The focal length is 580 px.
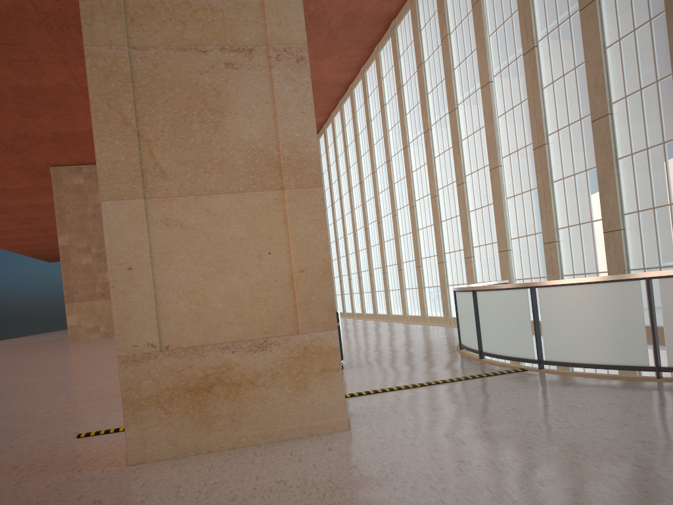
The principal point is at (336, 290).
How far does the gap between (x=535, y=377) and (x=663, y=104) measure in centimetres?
959

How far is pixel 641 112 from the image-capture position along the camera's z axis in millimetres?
16455

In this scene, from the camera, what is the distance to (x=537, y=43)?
20.7 metres

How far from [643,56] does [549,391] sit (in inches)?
459

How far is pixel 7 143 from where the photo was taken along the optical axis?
48855 millimetres

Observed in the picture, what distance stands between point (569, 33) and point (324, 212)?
15.1m

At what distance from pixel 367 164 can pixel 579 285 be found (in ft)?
108

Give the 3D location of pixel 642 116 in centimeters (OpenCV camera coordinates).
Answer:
(864, -493, 1643)

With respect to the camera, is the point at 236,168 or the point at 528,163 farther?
the point at 528,163

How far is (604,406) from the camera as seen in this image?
8157mm

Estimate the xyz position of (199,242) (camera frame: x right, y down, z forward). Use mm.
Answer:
(-1888, -657, 8012)

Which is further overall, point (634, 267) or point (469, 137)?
point (469, 137)

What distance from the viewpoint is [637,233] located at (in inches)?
673

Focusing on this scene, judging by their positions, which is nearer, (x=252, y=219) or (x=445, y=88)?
(x=252, y=219)

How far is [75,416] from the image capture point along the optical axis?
12072mm

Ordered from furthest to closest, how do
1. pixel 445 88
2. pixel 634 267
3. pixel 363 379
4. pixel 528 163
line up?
pixel 445 88
pixel 528 163
pixel 634 267
pixel 363 379

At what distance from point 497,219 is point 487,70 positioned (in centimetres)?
614

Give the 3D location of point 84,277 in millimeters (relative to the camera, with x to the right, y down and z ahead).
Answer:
(-25145, -1345, 58021)

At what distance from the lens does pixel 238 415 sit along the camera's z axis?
804 centimetres

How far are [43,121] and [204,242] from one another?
143 feet

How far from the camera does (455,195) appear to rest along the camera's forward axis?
28551mm

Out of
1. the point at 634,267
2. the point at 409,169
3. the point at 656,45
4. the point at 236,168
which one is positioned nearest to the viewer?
the point at 236,168

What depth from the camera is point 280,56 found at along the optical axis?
327 inches
